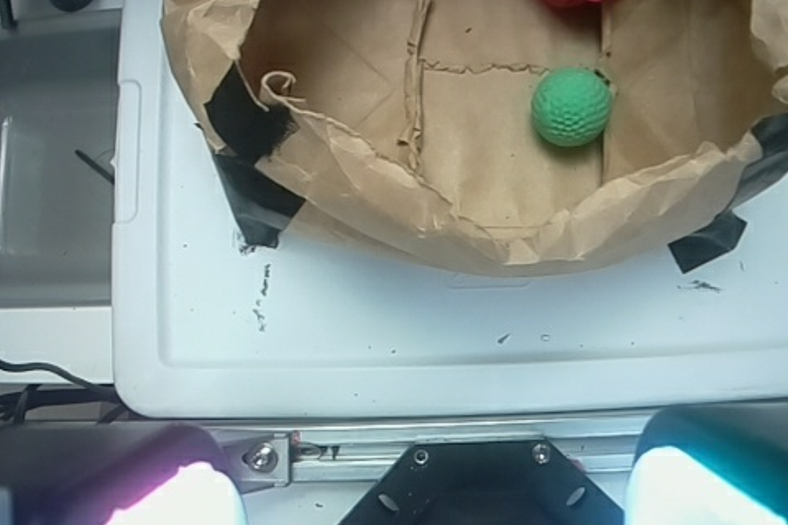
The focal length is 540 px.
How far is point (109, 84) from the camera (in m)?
0.357
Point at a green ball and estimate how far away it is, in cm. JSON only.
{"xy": [575, 95], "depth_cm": 26.2}
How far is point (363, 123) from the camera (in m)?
0.298
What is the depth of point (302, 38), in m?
0.304
